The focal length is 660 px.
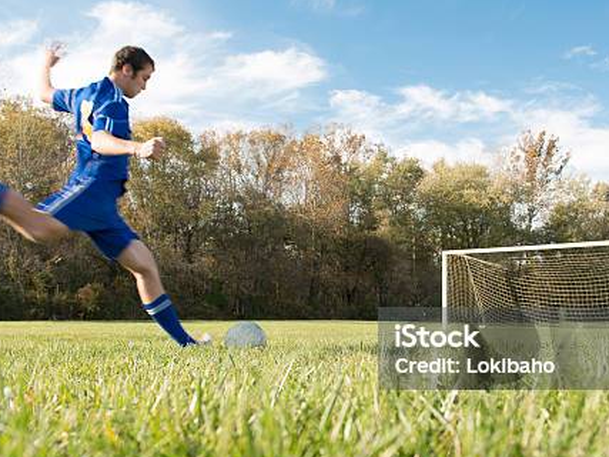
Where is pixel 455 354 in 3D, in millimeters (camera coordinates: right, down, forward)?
(613, 512, 2677)

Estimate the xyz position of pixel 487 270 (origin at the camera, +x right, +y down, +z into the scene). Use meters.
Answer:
(4.06, 0.94, 14.74)

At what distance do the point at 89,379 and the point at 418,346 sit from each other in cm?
153

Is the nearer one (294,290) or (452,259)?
(452,259)

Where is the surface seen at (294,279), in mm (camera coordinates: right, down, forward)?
(-465, 2355, 30720)

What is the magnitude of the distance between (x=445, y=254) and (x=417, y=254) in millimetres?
24921

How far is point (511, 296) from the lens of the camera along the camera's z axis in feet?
60.6

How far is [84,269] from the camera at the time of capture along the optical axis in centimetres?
2507

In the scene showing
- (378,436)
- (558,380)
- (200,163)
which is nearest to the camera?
(378,436)

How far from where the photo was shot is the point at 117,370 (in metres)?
3.03

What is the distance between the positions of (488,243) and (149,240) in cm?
1832

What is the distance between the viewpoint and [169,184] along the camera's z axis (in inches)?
1132

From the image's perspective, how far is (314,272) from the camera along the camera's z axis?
1244 inches

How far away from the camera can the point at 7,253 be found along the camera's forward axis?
23.8 meters

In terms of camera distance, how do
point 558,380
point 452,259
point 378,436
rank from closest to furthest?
1. point 378,436
2. point 558,380
3. point 452,259

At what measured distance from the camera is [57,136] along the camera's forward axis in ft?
86.0

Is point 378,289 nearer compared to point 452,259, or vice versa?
point 452,259

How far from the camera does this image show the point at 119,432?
135cm

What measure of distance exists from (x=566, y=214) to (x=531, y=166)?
133 inches

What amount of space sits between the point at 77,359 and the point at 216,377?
1.70m

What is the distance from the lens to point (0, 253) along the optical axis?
23698 millimetres

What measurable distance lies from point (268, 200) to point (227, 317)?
6106 millimetres

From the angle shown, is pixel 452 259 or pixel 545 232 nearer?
pixel 452 259
